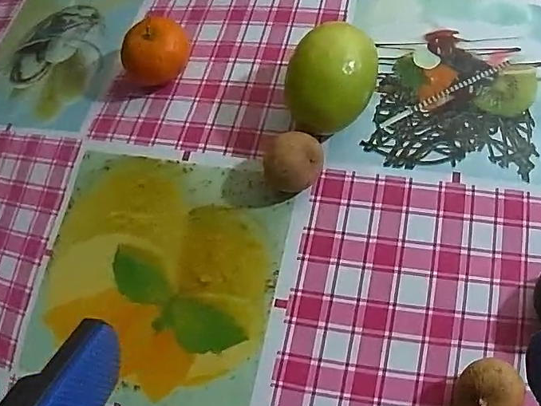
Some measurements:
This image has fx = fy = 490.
Input: Which object has less sideways clearance from the picture's left border, the small orange seen at (153, 50) or the small brown fruit seen at (483, 393)?
Output: the small orange
Input: If you widened the canvas to add room next to the green fruit seen at (331, 76) on the side away from the small orange seen at (153, 50), which edge would you extend, left or right?
Output: right
Input: If the wrist camera were aimed at the small brown fruit seen at (483, 393), which way should it pan to aim at the green fruit seen at (331, 76), left or right?
Output: left
Input: If this photo were mirrored side-to-side, on which side of centre would the pink checked cloth seen at (439, 256) be: right or left?
Output: left
